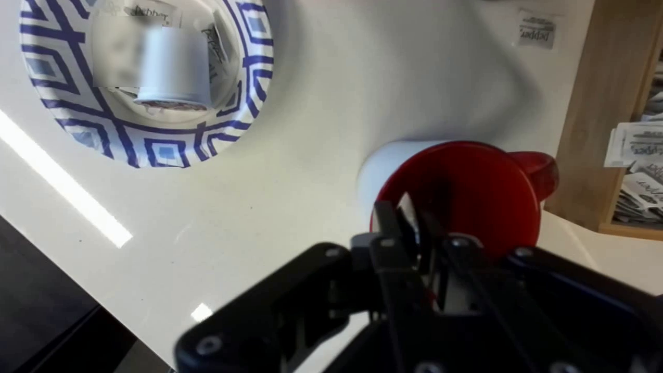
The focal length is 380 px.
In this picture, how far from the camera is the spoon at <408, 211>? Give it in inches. 6.2
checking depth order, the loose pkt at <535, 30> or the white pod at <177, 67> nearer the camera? white pod
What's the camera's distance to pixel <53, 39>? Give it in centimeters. 24.0
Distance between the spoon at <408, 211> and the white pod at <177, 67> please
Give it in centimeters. 17.2
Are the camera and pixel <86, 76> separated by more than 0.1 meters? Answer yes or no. Yes.
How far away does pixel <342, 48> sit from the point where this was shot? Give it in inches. 11.1
